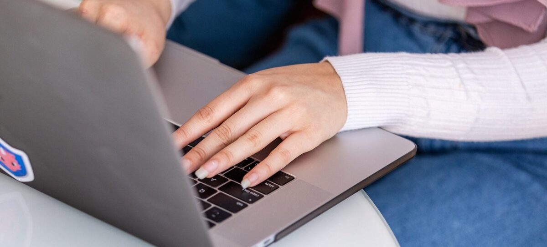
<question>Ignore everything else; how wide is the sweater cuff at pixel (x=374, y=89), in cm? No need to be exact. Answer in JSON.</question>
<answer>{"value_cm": 8}</answer>
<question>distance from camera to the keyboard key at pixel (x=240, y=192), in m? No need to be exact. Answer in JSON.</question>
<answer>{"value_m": 0.70}</answer>
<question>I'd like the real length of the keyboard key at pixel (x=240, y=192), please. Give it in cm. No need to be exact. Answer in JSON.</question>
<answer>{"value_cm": 3}</answer>
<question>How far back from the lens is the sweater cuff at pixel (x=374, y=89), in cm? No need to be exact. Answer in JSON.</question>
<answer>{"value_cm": 82}</answer>
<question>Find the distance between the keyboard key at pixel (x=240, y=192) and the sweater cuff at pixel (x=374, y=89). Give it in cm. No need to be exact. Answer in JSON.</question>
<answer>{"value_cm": 20}</answer>
